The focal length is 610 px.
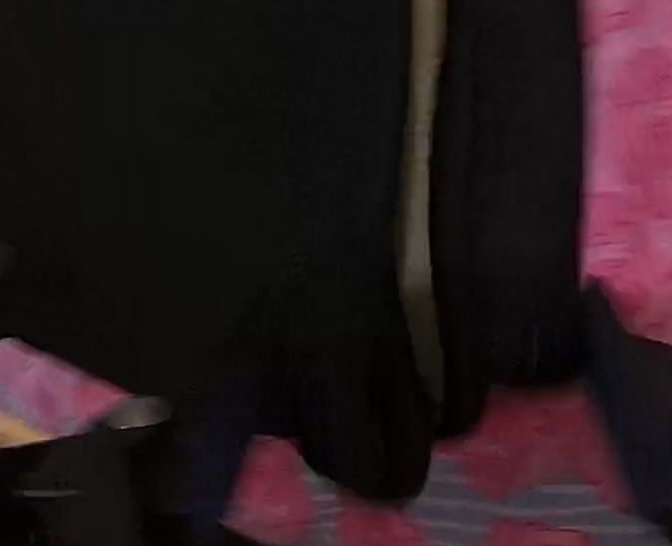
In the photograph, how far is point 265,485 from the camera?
0.218 m

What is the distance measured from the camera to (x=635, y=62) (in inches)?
4.72

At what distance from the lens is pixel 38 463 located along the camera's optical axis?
76mm

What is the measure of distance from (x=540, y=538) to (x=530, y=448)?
1.11 inches

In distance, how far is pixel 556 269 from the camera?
0.119 meters

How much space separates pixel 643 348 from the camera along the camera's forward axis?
0.282 feet

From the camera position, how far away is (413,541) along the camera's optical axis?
0.178 meters

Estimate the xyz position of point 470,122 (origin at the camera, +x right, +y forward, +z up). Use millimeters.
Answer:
(26, 115, 29)

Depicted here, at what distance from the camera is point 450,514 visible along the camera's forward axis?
0.551ft

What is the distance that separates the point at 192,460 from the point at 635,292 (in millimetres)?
101

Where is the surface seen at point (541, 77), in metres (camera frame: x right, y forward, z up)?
(0.042, 0.115, 0.039)

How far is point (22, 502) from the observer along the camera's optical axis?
71 mm

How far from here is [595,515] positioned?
5.45 inches

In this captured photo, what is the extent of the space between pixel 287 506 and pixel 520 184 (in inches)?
5.90

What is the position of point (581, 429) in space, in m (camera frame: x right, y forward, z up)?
(0.057, 0.139, -0.040)

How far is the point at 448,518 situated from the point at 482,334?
0.075 m
